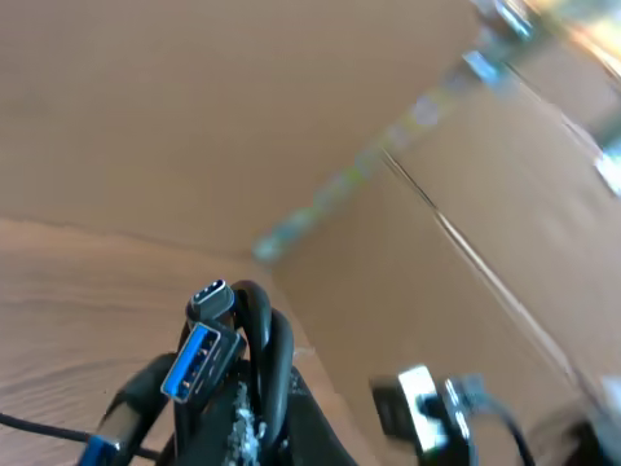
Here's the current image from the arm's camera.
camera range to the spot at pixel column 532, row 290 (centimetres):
86.3
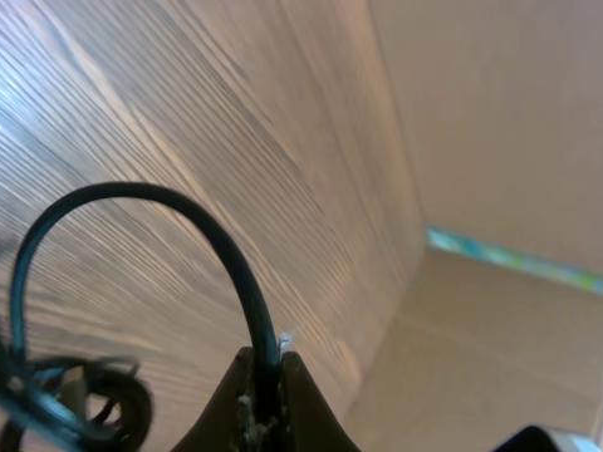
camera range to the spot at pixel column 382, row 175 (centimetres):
75.9
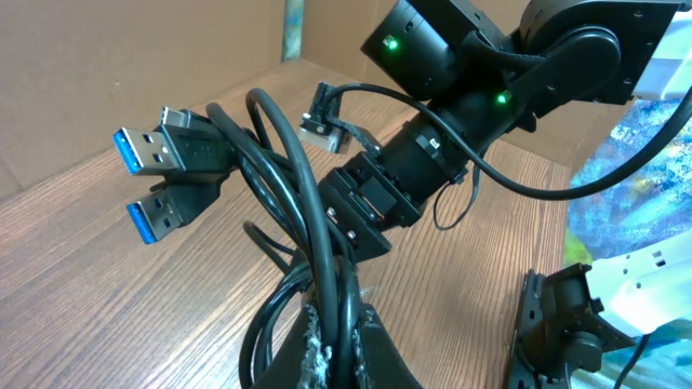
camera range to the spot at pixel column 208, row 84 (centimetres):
78.0
